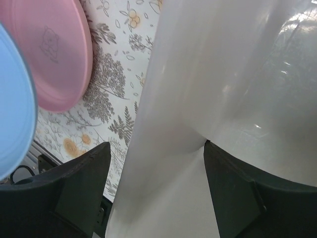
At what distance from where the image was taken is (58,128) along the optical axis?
353 mm

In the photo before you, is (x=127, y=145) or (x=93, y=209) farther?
(x=127, y=145)

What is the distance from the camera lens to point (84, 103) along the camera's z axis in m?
0.293

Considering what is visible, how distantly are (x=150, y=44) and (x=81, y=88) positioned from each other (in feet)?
0.342

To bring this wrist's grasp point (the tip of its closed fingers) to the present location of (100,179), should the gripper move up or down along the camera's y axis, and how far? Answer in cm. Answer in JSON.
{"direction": "down", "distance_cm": 1.8}

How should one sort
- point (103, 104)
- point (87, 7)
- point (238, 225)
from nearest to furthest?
1. point (238, 225)
2. point (87, 7)
3. point (103, 104)

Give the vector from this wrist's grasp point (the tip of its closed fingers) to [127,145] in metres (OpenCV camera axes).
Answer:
(-0.044, 0.016, 0.131)

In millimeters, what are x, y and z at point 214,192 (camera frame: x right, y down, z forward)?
(35, 44, 119)

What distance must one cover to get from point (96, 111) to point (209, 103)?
0.591 ft

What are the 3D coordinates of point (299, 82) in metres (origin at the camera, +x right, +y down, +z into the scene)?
(0.107, -0.029, 0.146)

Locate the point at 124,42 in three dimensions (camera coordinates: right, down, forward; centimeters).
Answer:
(-3.8, -8.9, 22.0)

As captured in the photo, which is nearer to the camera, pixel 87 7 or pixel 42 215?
pixel 42 215

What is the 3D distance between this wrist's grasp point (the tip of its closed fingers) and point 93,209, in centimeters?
6.1

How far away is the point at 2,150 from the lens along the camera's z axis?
20.0 cm

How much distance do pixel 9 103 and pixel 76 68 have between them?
10.7 centimetres

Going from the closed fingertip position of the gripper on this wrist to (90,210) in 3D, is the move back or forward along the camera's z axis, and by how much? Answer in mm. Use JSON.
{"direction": "back", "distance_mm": 44}

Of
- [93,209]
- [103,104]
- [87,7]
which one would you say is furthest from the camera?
[103,104]

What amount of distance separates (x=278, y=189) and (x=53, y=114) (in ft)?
1.199

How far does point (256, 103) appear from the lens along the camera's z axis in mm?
166

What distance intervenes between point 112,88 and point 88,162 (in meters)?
0.167

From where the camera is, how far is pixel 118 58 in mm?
232

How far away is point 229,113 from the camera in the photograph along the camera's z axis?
6.90 inches

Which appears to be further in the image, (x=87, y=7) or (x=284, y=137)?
(x=87, y=7)

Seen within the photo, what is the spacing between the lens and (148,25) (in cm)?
20.0

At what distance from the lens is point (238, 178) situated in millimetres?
84

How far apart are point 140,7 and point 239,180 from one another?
0.620ft

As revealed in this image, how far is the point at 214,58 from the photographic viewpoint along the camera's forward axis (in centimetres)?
14.9
